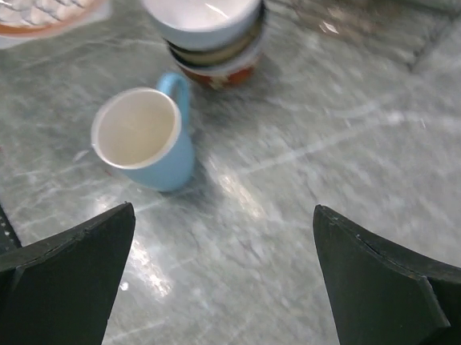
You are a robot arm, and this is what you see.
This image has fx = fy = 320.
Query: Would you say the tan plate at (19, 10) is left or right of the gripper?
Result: left
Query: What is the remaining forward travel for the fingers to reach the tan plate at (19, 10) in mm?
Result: 198
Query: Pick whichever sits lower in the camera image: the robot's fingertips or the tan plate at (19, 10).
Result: the robot's fingertips
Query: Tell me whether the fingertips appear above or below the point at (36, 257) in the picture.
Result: above
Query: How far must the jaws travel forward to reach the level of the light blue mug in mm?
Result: 170
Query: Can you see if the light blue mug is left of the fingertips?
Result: yes
